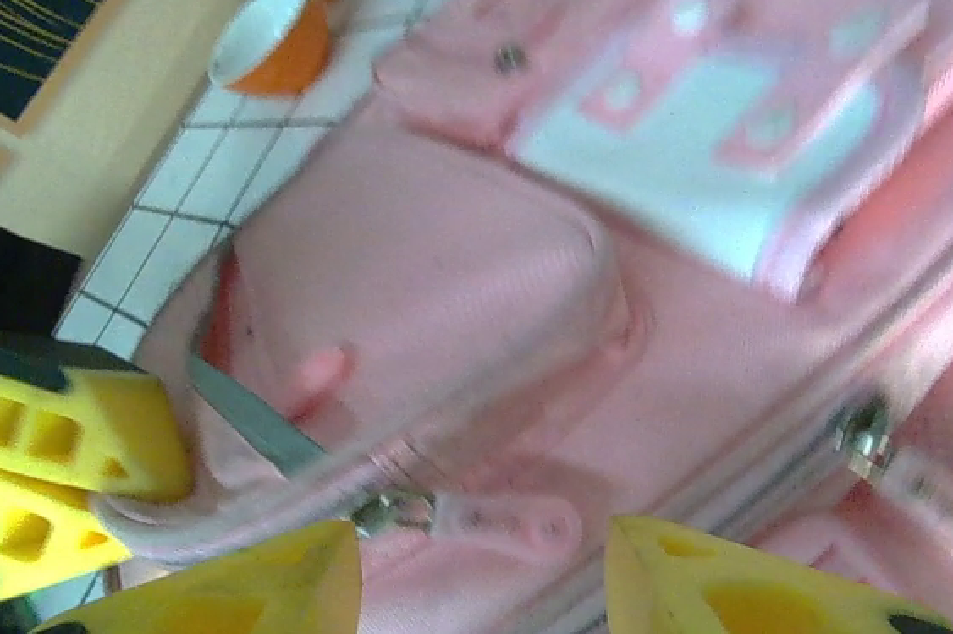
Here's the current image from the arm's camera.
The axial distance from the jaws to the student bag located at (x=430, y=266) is 10.8 cm.
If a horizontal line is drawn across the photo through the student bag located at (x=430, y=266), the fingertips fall below it.
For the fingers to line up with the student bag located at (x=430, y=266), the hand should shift 1.2 cm to the left.
